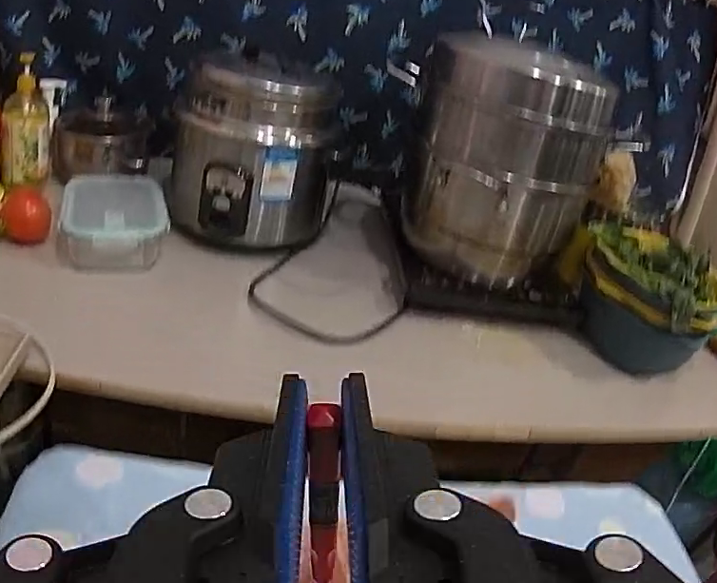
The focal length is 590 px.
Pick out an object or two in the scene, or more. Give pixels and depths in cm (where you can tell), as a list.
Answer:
- rice cooker (251, 168): 76.0 cm
- red chopstick (319, 573)
- steel steamer pot (513, 154): 69.6 cm
- counter (180, 325): 66.8 cm
- blue dotted table (94, 496): 47.8 cm

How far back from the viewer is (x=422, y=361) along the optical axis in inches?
27.94

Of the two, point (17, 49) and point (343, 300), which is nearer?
point (343, 300)

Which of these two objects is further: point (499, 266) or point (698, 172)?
point (698, 172)

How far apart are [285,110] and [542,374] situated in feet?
1.603

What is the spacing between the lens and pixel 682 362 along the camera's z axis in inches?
30.56

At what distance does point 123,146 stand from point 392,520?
0.931 m

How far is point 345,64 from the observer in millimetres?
983

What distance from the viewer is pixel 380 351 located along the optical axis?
2.337ft

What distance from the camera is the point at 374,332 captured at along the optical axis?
741 millimetres

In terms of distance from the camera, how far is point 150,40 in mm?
943

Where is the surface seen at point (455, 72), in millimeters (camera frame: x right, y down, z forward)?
(127, -277, 706)

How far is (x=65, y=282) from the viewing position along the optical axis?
2.234 ft

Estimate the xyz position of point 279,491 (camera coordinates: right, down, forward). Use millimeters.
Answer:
(-12, 31, 88)

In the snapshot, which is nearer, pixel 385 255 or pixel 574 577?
pixel 574 577

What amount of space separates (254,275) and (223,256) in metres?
0.064

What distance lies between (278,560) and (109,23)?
42.56 inches

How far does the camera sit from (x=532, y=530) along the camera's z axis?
1.776 feet
